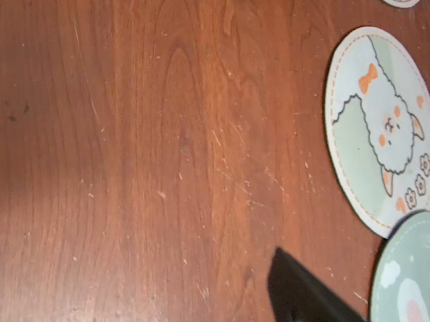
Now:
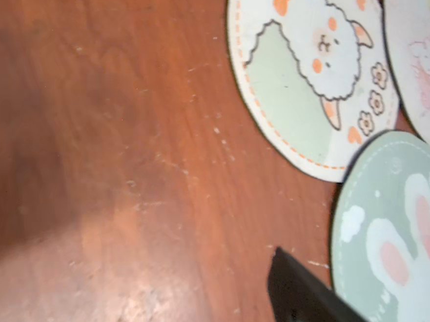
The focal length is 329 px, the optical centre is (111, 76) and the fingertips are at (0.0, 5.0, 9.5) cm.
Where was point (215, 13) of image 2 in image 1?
[317, 76]
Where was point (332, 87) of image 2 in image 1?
[390, 161]
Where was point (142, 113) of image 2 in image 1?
[261, 134]
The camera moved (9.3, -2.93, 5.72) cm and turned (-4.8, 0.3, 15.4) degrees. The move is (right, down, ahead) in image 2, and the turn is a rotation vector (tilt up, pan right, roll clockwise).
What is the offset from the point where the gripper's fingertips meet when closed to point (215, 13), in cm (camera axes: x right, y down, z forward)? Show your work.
Match in image 1: (317, 76)
Lens distortion: small
Without the rotation = (317, 76) rotated by (4.8, -0.3, -15.4) degrees = (306, -6)
Parallax in x = 306 - 215 = 91 px
Pixels from centre = 306 - 111 = 195 px
Depth = (focal length * move right - pixels from centre * move ahead) / parallax = (329 * 9.3 - 195 * 5.72) / 91 = (3059.7 - 1115.4) / 91 = 1944.3 / 91 = 21.4 cm
Right of the camera ≈ 6.7 cm
Down from the camera ≈ -3.8 cm
From the fingertips = (right, down, depth) - fingertips = (6.7, -3.8, 21.4) - (0.0, 5.0, 9.5) = (6.7, -8.8, 11.9) cm
Between the fingers? no
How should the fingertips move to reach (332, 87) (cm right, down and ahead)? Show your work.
Match in image 1: (390, 161)
Lens distortion: small
Without the rotation = (390, 161) rotated by (4.8, -0.3, -15.4) degrees = (393, 57)
Parallax in x = 393 - 332 = 61 px
Pixels from centre = 393 - 111 = 282 px
Depth = (focal length * move right - pixels from centre * move ahead) / parallax = (329 * 9.3 - 282 * 5.72) / 61 = (3059.7 - 1613.04) / 61 = 1446.66 / 61 = 23.7 cm
Right of the camera = (x - centre x) * depth / focal length = (332 - 111) * 23.7 / 329 = 15.9 cm
Down from the camera = (y - centre y) * depth / focal length = (87 - 76) * 23.7 / 329 = 0.8 cm
From the fingertips = (right, down, depth) - fingertips = (15.9, 0.8, 23.7) - (0.0, 5.0, 9.5) = (15.9, -4.2, 14.2) cm
Between the fingers? no
